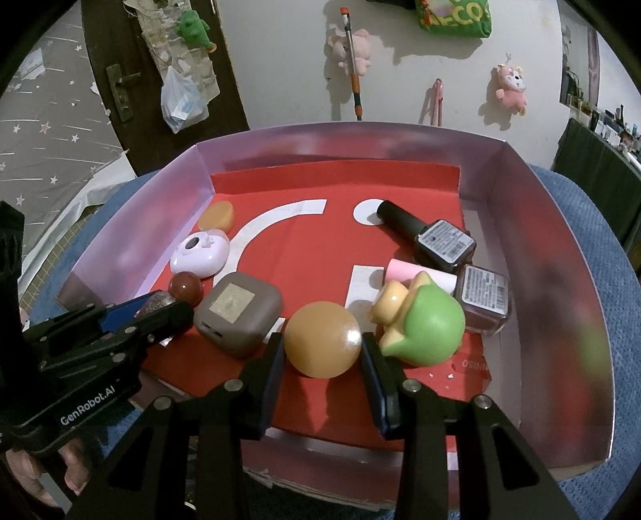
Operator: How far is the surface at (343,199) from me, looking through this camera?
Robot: 8.3 inches
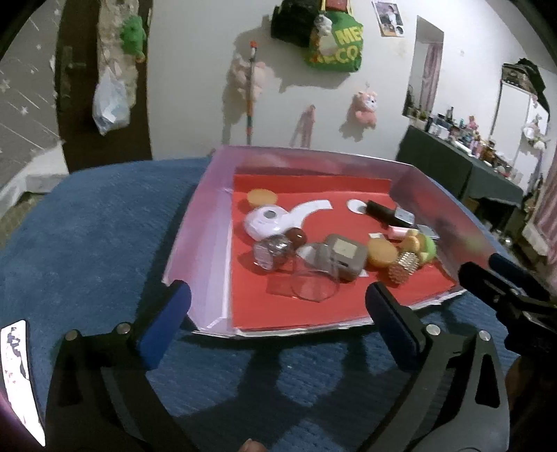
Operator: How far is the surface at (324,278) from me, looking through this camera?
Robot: 7.0 inches
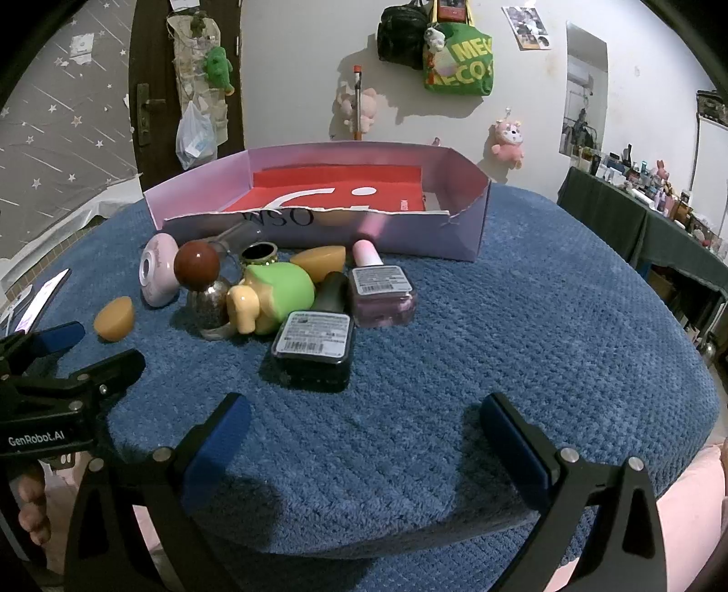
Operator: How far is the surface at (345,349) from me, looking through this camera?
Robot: 4.5 inches
